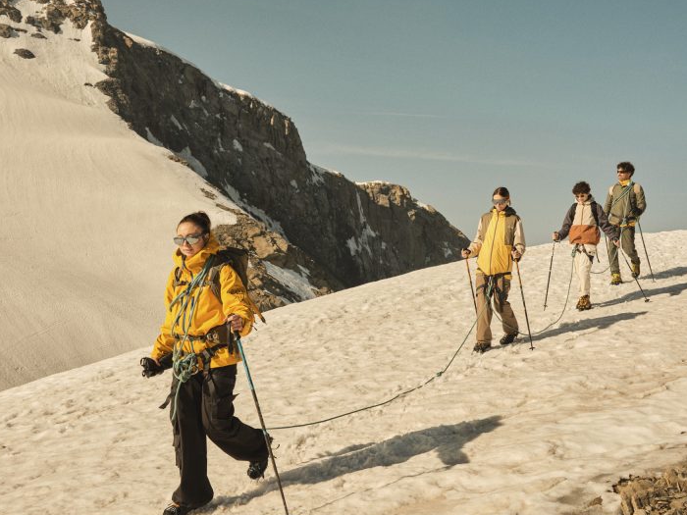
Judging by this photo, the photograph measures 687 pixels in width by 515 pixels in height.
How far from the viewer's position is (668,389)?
23.7 feet

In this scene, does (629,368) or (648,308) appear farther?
(648,308)

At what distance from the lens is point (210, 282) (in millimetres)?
5916

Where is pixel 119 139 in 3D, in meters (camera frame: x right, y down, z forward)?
(-19.35, -10.19, 50.90)

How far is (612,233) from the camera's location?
46.3 ft

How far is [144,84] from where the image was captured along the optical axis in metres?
73.2

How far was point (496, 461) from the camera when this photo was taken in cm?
591

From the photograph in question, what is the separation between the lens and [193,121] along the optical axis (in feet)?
262

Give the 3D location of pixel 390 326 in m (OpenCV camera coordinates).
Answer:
(1.20, 1.75, 14.68)

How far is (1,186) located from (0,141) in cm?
935

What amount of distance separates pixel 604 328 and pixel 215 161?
7196 centimetres

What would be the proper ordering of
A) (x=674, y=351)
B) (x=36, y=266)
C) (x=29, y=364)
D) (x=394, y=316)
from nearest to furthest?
(x=674, y=351), (x=394, y=316), (x=29, y=364), (x=36, y=266)

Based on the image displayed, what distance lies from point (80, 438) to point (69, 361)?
16.5m

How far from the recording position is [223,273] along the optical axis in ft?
19.3

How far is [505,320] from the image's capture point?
443 inches

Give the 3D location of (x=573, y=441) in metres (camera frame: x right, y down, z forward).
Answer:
(2.39, 1.92, 5.90)

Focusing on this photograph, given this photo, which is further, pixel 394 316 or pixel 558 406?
pixel 394 316

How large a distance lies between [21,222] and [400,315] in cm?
2838

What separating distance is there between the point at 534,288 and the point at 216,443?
44.8 feet

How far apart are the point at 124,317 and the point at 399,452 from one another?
76.8 ft

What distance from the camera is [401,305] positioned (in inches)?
666

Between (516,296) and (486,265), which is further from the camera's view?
(516,296)

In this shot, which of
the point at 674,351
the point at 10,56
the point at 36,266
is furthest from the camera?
the point at 10,56
